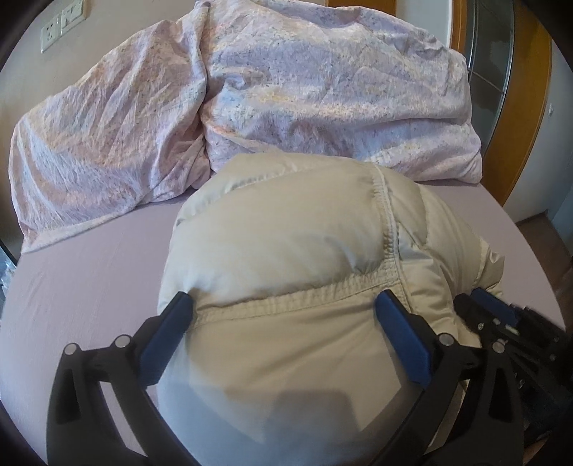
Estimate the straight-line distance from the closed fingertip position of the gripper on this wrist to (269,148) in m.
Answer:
0.233

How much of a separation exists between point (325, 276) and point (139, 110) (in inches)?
13.65

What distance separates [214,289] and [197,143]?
275 mm

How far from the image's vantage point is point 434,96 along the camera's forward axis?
27.6 centimetres

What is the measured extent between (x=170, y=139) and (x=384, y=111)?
0.322 meters

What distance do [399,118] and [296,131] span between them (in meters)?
0.172

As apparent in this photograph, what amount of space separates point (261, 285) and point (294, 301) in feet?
0.058

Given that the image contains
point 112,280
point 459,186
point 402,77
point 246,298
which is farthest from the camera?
point 459,186

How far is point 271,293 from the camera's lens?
0.103 m

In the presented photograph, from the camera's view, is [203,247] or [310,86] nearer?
[203,247]

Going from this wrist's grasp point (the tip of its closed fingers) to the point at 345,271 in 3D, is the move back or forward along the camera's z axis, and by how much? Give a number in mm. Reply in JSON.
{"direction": "back", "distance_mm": 23}

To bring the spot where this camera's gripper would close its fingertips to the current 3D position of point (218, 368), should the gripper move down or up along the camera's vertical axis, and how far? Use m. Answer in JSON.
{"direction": "down", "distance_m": 0.026}

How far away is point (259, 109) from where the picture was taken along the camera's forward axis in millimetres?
267

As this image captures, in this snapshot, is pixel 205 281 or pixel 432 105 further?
pixel 432 105

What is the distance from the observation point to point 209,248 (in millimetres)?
112

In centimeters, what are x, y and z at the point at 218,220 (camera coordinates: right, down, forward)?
(-3.7, -0.8, 11.9)

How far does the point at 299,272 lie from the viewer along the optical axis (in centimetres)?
10.4

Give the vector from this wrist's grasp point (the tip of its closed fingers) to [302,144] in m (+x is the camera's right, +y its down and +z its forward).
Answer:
(0.025, -0.167, 0.178)

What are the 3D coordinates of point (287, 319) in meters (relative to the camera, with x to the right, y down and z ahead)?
(0.001, 0.040, 0.098)

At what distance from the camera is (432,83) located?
0.885 feet

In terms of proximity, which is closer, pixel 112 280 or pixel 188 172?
pixel 112 280

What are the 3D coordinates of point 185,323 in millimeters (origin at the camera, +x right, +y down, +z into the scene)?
(-50, 44, 95)

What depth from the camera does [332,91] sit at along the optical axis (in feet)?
0.879

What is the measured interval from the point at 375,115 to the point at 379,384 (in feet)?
1.089

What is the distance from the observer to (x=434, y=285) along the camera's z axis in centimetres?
10.3

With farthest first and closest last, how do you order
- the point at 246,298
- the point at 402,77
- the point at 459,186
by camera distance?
the point at 459,186 > the point at 402,77 > the point at 246,298

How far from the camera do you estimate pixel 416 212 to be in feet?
0.392
